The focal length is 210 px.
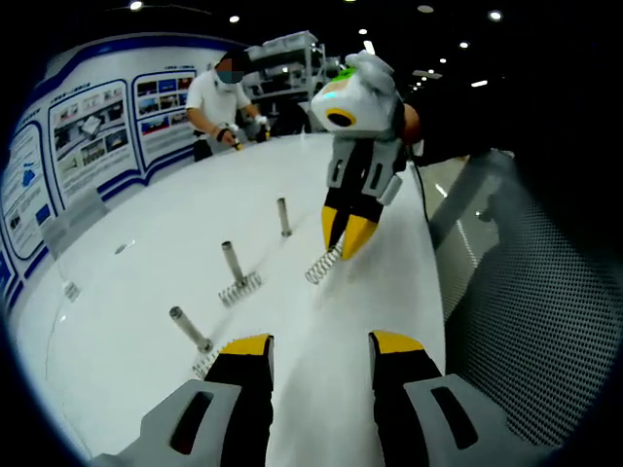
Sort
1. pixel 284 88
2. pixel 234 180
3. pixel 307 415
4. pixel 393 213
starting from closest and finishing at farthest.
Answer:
pixel 307 415 < pixel 393 213 < pixel 234 180 < pixel 284 88

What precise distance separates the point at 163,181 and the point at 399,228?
1063 mm

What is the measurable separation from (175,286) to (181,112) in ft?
8.539

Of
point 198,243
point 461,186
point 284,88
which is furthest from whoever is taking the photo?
point 284,88

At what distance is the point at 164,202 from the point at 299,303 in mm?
589

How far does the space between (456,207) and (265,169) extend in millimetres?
585

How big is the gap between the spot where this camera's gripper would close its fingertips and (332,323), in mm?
73

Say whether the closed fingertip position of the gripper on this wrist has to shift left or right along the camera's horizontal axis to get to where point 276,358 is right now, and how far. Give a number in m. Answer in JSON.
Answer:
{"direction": "left", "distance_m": 0.038}

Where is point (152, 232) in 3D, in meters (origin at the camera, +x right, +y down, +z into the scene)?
(-0.378, -0.016, 0.363)

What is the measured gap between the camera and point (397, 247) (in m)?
0.273

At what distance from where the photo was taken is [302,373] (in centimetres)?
14.5

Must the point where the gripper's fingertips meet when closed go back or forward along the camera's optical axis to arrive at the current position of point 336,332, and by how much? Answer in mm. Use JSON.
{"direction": "forward", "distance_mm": 61}

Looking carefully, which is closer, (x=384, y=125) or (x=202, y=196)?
(x=384, y=125)

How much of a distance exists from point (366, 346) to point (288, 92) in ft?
8.651

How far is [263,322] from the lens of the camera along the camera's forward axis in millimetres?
188

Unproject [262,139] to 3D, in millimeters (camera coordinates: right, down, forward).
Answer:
(-391, -713, 1318)

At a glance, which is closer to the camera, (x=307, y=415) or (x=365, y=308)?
(x=307, y=415)

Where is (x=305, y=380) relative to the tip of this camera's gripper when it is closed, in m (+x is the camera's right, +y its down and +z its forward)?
(-0.013, 0.056, 0.023)

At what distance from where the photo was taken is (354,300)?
206mm

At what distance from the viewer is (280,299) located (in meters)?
0.213

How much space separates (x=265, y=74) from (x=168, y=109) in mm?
1648

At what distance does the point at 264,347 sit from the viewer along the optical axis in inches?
3.50

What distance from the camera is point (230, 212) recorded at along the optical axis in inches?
15.68

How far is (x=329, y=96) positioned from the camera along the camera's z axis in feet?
0.468

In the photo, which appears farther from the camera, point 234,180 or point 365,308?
point 234,180

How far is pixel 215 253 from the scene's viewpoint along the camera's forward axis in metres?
0.286

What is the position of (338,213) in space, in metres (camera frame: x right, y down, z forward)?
(0.022, -0.027, 0.213)
